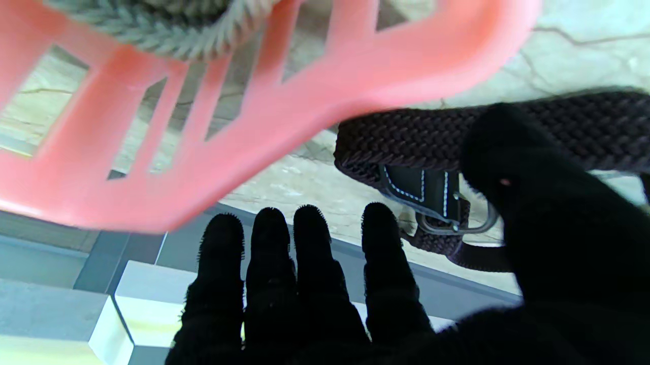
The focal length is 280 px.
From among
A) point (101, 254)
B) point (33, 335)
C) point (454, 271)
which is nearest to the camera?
point (33, 335)

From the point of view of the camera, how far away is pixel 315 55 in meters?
0.107

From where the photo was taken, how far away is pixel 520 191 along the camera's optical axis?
0.064 meters

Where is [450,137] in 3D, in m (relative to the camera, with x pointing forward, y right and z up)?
(0.117, 0.053, 0.019)

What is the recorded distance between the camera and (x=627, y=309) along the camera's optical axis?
0.044 metres

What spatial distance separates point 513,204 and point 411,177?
0.080 meters

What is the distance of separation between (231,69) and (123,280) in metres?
0.246

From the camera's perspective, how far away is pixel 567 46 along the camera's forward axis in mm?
90

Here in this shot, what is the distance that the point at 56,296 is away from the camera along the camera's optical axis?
0.226 meters

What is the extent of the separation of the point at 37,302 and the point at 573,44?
1.202 ft

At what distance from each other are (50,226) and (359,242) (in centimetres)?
34.5

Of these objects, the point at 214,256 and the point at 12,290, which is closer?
the point at 214,256

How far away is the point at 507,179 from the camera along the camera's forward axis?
0.069 metres

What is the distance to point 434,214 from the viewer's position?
0.492ft

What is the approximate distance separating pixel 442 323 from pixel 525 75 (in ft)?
1.677

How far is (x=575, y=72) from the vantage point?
9.8 centimetres

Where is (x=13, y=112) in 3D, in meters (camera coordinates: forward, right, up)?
(0.196, -0.225, 0.050)

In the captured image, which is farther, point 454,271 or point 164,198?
point 454,271

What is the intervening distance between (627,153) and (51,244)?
37.9 cm

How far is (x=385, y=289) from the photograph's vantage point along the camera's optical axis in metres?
0.099

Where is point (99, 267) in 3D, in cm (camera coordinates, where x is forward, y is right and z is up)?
(25.1, -20.6, -7.8)

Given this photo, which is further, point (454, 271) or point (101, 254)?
point (454, 271)

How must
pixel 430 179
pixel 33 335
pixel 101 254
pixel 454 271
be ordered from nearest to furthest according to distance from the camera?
pixel 430 179
pixel 33 335
pixel 101 254
pixel 454 271
